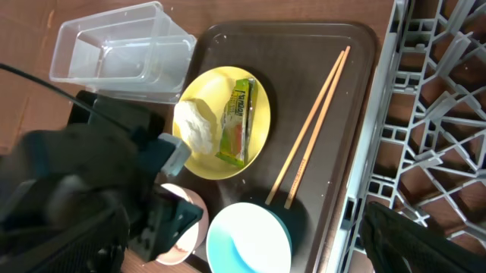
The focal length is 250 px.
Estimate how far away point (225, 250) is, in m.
0.358
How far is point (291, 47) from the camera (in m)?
0.378
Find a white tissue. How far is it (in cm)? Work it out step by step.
Location: (194, 126)
Endpoints: (176, 105), (211, 150)
Span in pixels = √((211 - 176)² + (150 - 105)²) = 57 px
Real span ≈ 10.0 cm
Depth = focal length · real span / span in pixels = 250 · 10.0 / 57 = 43.9 cm
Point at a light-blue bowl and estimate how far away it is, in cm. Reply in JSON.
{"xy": [248, 243], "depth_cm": 35.5}
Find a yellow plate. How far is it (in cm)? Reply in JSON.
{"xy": [208, 91], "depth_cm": 43.7}
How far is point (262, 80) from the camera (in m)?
0.393
